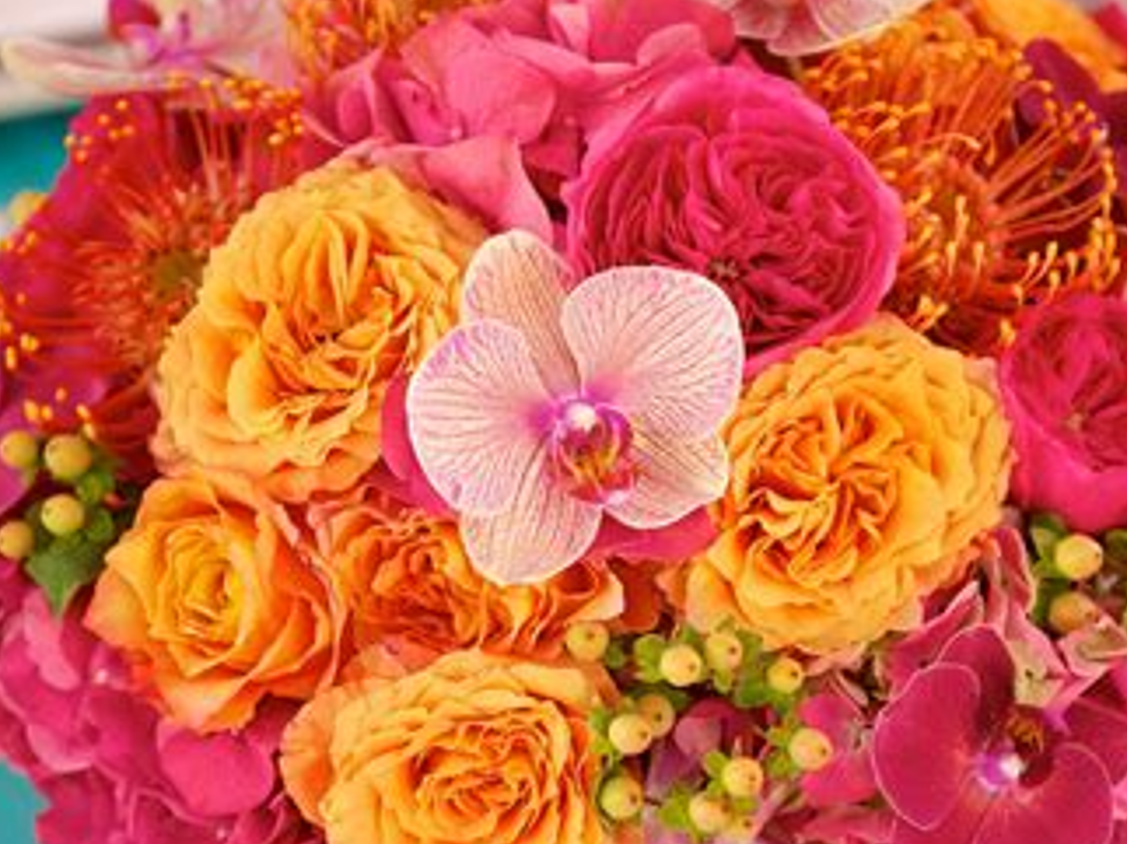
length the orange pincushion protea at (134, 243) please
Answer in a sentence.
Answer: Based on the photo, the length of the orange pincushion protea at (134, 243) is estimated at 10.5cm.
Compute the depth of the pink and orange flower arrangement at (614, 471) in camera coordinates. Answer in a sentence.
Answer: From the viewpoint of this photo, the pink and orange flower arrangement at (614, 471) is 109.6cm away.
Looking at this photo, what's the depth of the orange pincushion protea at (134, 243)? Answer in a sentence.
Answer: Relative to the camera, the orange pincushion protea at (134, 243) sits at a depth of 119.3cm.
